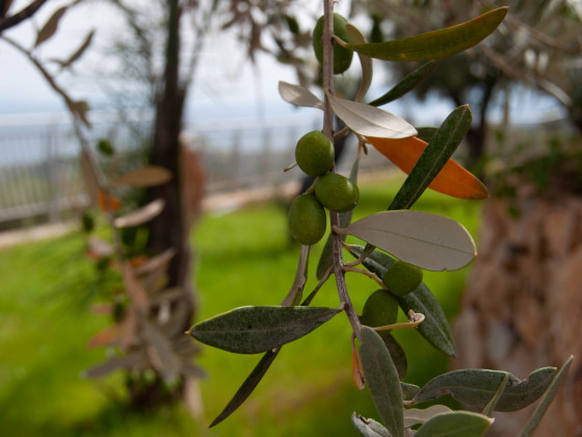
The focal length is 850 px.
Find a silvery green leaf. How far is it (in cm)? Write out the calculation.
Pixel: (260, 327)
Edges: (192, 336), (341, 310)
Size in pixels = √((341 - 192)² + (336 - 310)²) = 151 px
Actual size ≈ 4.7 cm
Depth = focal length · actual size / size in pixels = 850 · 4.7 / 151 = 26.5 cm
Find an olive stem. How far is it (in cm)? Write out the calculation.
Pixel: (365, 274)
Edges: (344, 264), (387, 288)
Size in pixels = √((387 - 344)² + (288 - 264)²) = 49 px
Actual size ≈ 1.6 cm
Depth = focal length · actual size / size in pixels = 850 · 1.6 / 49 = 27.8 cm
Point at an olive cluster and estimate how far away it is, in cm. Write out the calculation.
Pixel: (321, 191)
Edges: (314, 243), (322, 133)
Size in pixels = √((322 - 314)² + (243 - 133)²) = 110 px
Actual size ≈ 3.7 cm
Depth = focal length · actual size / size in pixels = 850 · 3.7 / 110 = 28.6 cm
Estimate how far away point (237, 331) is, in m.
0.257
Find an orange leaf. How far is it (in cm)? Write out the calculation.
Pixel: (443, 179)
Edges: (367, 136), (487, 197)
Size in pixels = √((487 - 367)² + (197 - 136)²) = 135 px
Actual size ≈ 4.7 cm
Depth = focal length · actual size / size in pixels = 850 · 4.7 / 135 = 29.6 cm
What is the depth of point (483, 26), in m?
0.266
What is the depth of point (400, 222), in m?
0.270
